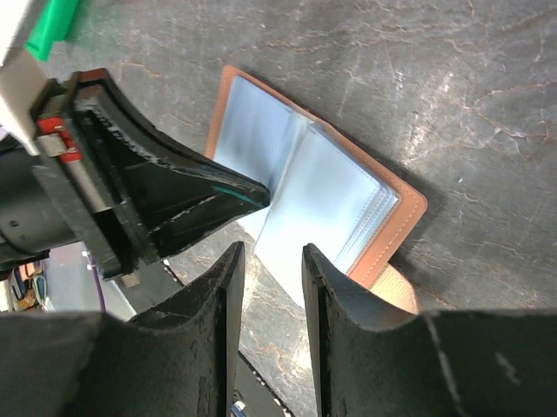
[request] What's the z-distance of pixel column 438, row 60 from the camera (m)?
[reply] 0.150 m.
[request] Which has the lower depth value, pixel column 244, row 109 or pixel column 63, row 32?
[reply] Pixel column 244, row 109.
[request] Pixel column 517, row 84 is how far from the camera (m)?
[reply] 0.133 m.
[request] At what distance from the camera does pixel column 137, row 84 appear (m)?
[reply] 0.333 m.
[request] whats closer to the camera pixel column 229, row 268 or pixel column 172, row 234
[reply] Pixel column 229, row 268.
